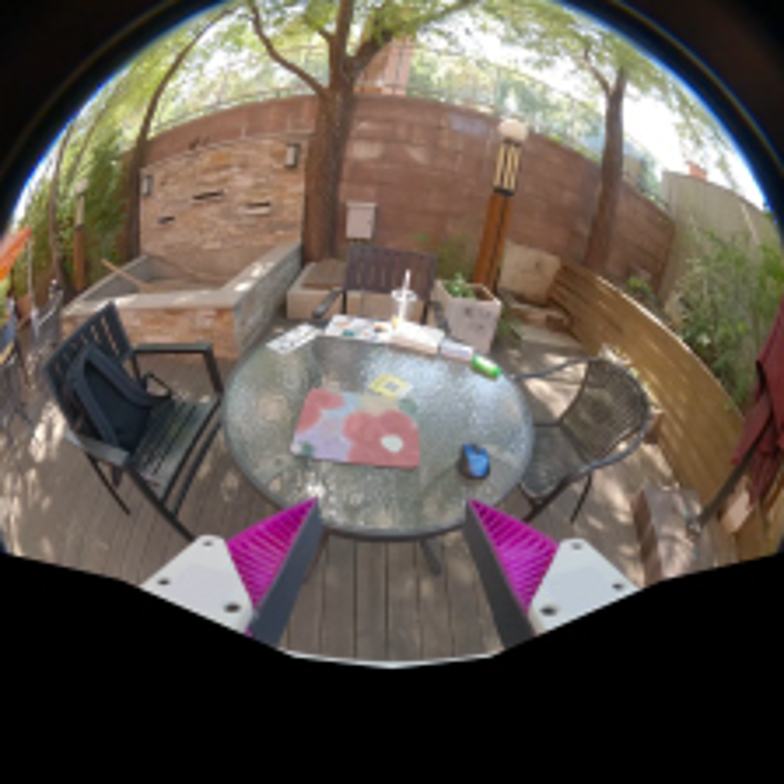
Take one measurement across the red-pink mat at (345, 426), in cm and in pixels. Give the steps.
Physical span ≈ 25.7 cm
Edges: (300, 418), (417, 440)
Span in pixels = √((417 − 300)² + (440 − 418)²) = 119 px
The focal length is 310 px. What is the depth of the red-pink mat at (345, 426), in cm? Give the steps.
Depth = focal length × physical span ÷ span in pixels = 310 × 25.7 ÷ 119 = 66.9 cm
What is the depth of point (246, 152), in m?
2.34
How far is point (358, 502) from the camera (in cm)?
51.0
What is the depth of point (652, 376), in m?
1.98
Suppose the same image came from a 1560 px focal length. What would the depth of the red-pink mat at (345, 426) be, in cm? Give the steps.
Depth = focal length × physical span ÷ span in pixels = 1560 × 25.7 ÷ 119 = 336.9 cm
